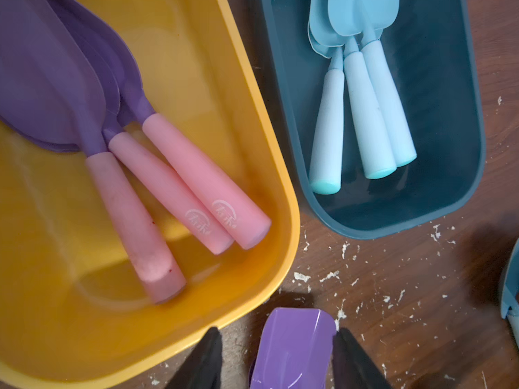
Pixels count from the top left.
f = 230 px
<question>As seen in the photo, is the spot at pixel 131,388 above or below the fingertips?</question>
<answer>Below.</answer>
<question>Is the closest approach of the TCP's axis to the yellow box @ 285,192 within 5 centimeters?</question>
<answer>Yes.</answer>
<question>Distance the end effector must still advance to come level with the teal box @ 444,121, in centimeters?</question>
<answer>15.5 centimeters.</answer>
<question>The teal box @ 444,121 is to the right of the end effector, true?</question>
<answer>Yes.</answer>
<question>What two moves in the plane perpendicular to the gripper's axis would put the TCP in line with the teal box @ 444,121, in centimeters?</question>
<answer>15.6 centimeters to the right, 4.8 centimeters up.</answer>
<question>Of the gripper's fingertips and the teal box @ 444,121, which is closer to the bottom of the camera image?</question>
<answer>The gripper's fingertips.</answer>
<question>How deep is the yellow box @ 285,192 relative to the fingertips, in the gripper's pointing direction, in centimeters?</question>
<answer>6.1 centimeters.</answer>
